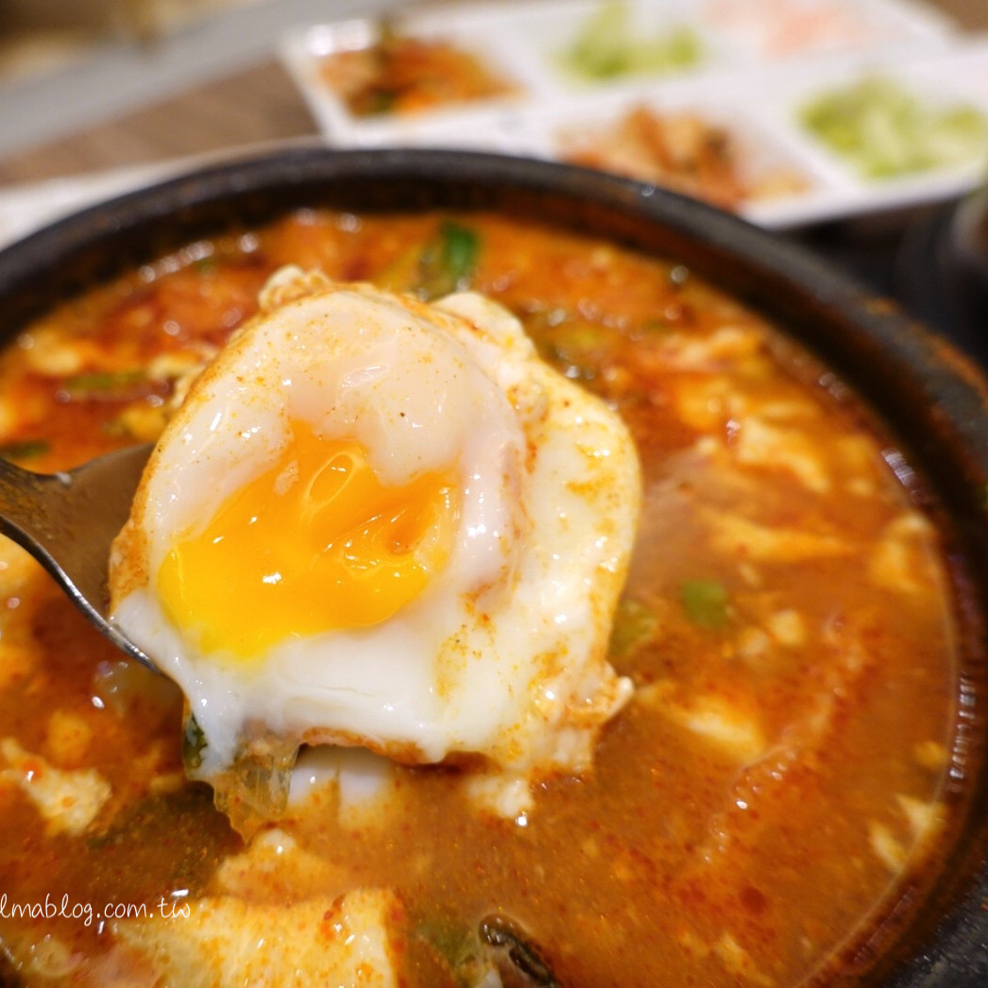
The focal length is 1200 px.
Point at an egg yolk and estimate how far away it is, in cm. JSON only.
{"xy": [309, 549], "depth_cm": 13.1}
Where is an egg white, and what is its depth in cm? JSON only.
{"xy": [492, 574], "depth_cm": 13.3}
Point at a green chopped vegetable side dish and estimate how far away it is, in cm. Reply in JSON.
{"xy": [894, 129], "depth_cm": 35.4}
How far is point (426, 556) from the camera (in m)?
0.13
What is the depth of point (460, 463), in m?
0.14
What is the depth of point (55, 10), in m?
0.41
